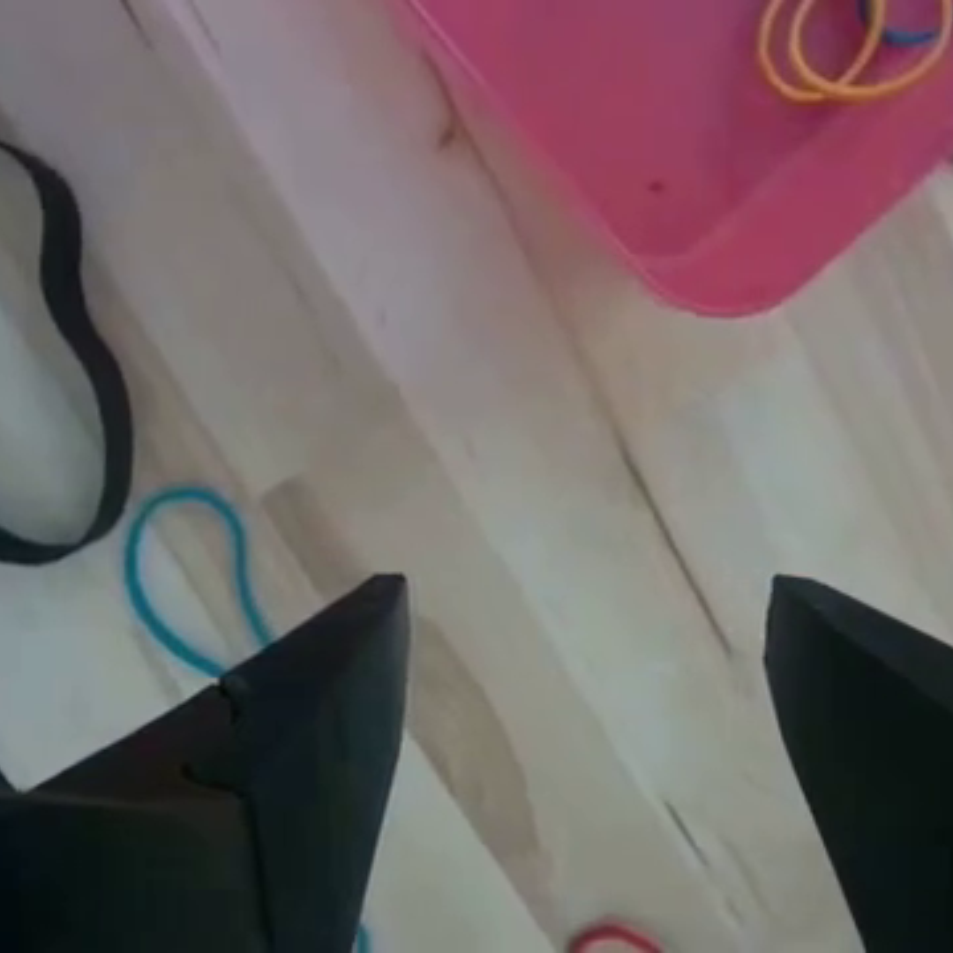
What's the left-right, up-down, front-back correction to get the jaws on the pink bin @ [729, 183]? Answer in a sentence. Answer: Expressed in the hand's own frame, the displacement to the pink bin is 4 centimetres right, 5 centimetres up and 12 centimetres forward.
